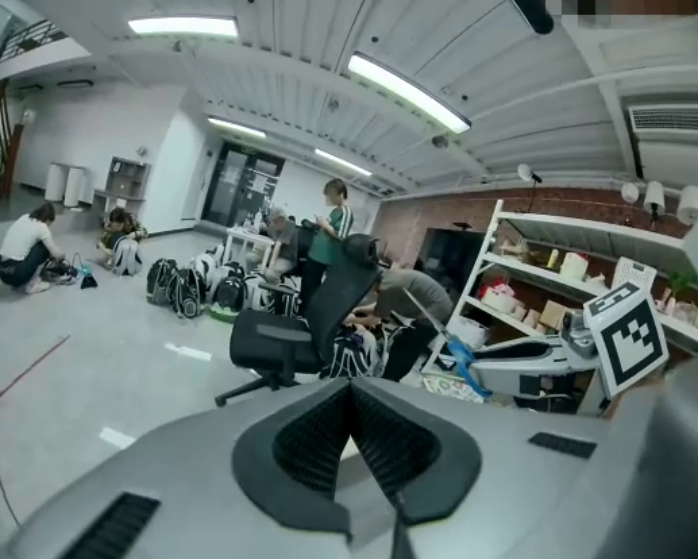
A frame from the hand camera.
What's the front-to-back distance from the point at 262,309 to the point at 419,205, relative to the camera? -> How much farther the point at 419,205 is than the point at 262,309 from the camera: 1.97 m.
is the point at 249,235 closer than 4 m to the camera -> Yes.
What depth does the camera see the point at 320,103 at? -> In camera coordinates, the point at 320,103 has a depth of 2.40 m.
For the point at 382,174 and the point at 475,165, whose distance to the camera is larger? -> Of the point at 382,174 and the point at 475,165, the one farther from the camera is the point at 382,174.
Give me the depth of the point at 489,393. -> Judging by eye, the point at 489,393 is 0.17 m from the camera.
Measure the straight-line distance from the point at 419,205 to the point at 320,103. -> Measured in 3D, the distance from the point at 419,205 to the point at 320,103 is 2.66 m.
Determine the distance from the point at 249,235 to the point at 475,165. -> In the real scene, the point at 249,235 and the point at 475,165 are separated by 3.22 m, point to point.
